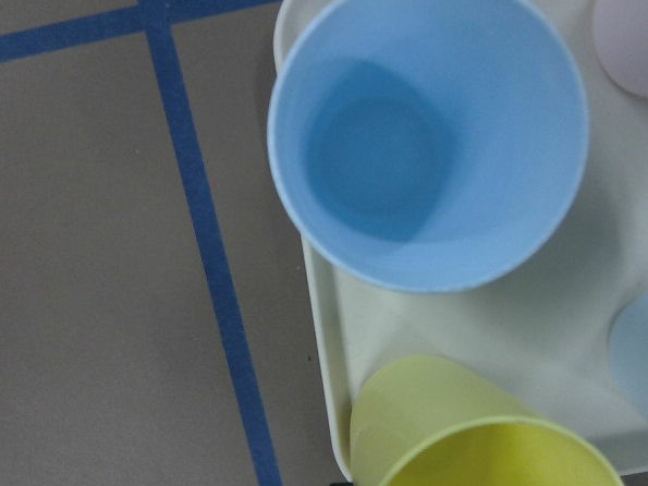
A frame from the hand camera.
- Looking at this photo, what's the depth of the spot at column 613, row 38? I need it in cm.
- 20.5 cm.
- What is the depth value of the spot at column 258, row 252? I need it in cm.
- 22.7 cm.
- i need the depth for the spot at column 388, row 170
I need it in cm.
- 21.2 cm.
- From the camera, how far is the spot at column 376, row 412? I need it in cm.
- 18.4 cm.
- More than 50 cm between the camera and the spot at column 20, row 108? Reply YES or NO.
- NO.
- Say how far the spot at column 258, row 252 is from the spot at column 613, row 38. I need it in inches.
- 6.8 in.
